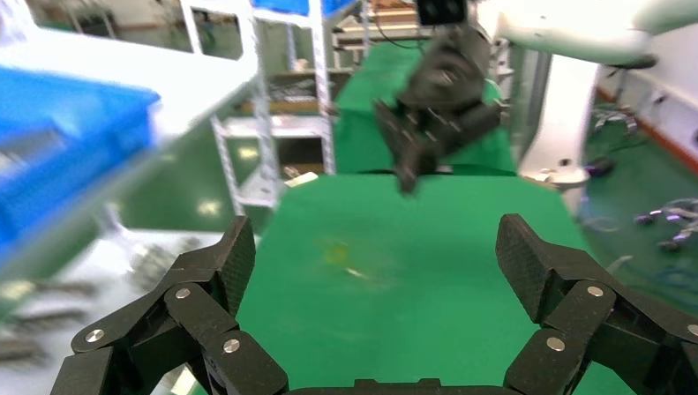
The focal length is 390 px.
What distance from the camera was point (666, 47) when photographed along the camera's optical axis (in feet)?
9.898

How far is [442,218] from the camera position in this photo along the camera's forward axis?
29.99 inches

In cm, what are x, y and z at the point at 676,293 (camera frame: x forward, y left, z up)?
(176.9, -152.4, -44.6)

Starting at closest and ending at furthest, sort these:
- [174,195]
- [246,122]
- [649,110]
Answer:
[246,122]
[174,195]
[649,110]

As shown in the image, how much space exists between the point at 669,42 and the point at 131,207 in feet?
13.728

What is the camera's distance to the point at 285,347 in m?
0.523

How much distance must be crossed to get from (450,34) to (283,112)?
1312mm

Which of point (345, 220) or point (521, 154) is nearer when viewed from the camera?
point (345, 220)

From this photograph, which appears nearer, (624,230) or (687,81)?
(624,230)

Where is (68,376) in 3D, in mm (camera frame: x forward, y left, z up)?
(81, 60, -38)

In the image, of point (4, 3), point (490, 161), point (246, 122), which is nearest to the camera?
point (4, 3)

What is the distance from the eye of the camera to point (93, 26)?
4.836 meters

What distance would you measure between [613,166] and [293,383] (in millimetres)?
3067

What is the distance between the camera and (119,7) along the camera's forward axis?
507.7cm

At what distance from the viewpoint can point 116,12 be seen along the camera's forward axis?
5.108 meters

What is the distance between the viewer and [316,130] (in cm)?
148.8

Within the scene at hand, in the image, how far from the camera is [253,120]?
1.608 m

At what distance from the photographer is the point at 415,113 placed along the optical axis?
33.2cm

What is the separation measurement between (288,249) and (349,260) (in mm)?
113

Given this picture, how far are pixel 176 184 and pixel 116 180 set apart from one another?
2.585 metres

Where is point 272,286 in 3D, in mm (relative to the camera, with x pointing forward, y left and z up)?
(622, 125, -146)

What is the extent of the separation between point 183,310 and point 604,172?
318.9cm

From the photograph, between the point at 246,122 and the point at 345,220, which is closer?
the point at 345,220
